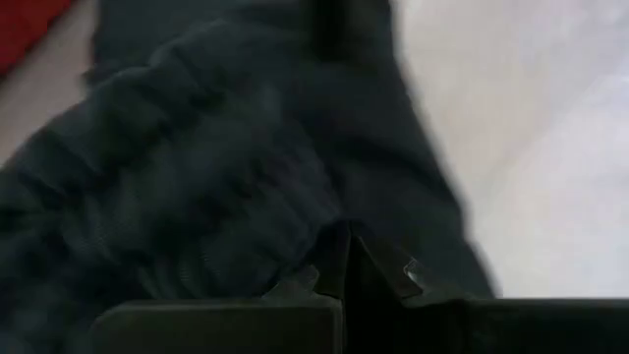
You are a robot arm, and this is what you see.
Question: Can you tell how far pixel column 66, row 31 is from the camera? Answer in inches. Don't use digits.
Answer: eleven inches

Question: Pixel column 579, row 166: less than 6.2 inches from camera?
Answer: no

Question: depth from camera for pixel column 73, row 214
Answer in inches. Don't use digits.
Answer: seven inches

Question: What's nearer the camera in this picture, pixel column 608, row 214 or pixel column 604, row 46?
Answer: pixel column 608, row 214

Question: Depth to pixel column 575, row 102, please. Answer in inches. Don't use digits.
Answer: nine inches

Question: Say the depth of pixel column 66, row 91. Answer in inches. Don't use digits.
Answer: ten inches

